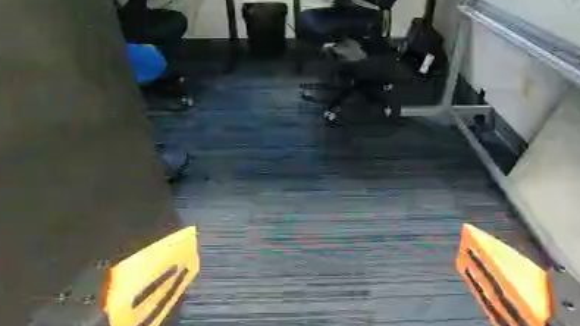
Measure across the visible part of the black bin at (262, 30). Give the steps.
True span ≈ 30.8 cm
Opposite edges: (247, 30), (284, 30)
Apparent span = 284 - 247 = 37 px
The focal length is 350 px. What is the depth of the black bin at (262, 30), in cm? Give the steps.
Distance = focal length · true span / apparent span = 350 · 30.8 / 37 = 291.4 cm
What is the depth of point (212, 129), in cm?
205.4
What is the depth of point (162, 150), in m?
1.747
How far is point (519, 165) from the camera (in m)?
1.541
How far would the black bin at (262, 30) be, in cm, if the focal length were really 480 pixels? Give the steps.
Distance = focal length · true span / apparent span = 480 · 30.8 / 37 = 399.6 cm
